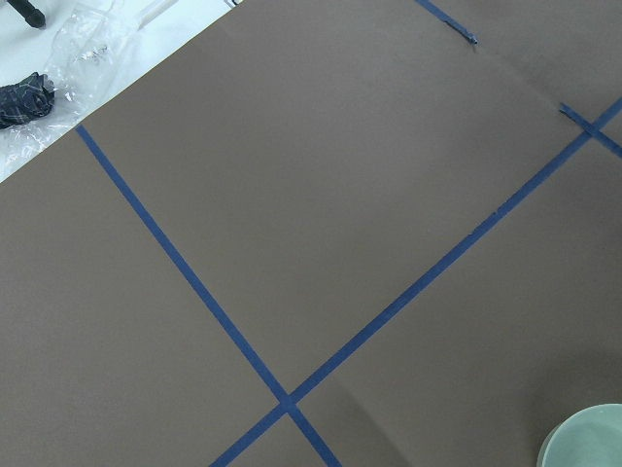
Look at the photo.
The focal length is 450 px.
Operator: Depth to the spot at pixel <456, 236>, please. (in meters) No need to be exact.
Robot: Its depth is about 0.43 m.
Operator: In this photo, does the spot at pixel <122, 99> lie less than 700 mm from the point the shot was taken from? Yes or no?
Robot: Yes.
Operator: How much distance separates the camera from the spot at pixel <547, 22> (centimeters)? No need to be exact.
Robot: I'd say 50 cm.
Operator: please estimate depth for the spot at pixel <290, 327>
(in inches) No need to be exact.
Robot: It's 17 in away.
